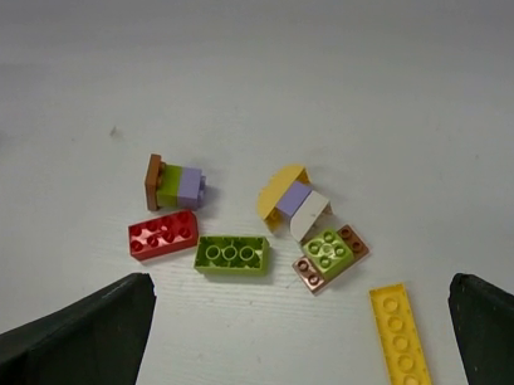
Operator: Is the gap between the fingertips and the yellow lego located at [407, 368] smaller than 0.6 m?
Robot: Yes
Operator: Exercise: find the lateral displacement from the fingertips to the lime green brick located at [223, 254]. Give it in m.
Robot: I'd say 0.069 m to the left.
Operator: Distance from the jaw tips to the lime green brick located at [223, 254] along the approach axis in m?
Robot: 0.183 m or so.
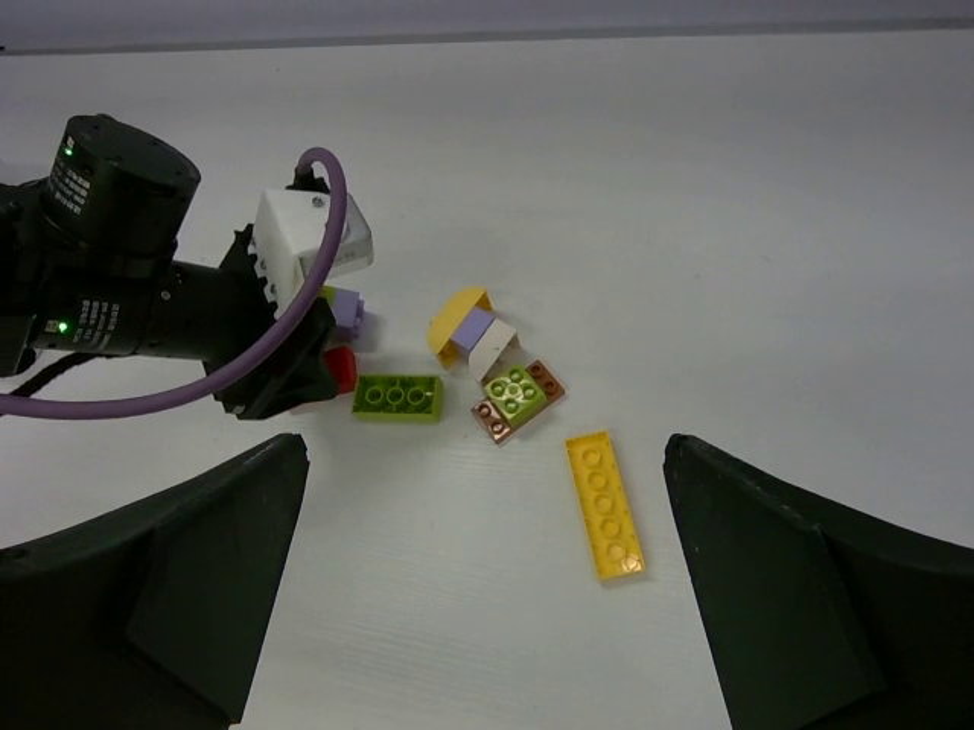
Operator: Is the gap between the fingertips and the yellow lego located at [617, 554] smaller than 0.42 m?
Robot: Yes
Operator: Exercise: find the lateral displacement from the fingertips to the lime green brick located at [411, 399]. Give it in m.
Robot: I'd say 0.053 m to the left.
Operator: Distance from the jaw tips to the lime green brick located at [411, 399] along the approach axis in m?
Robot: 0.187 m or so.
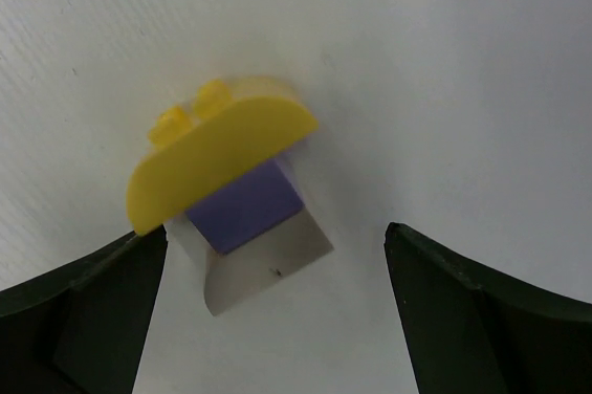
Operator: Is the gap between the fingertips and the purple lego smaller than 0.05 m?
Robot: Yes
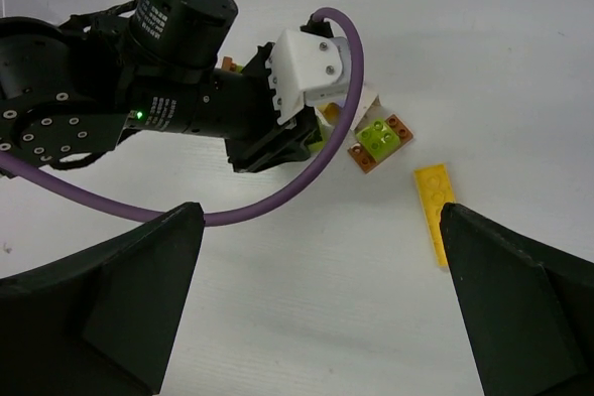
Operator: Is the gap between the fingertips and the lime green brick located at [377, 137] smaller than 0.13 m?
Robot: No
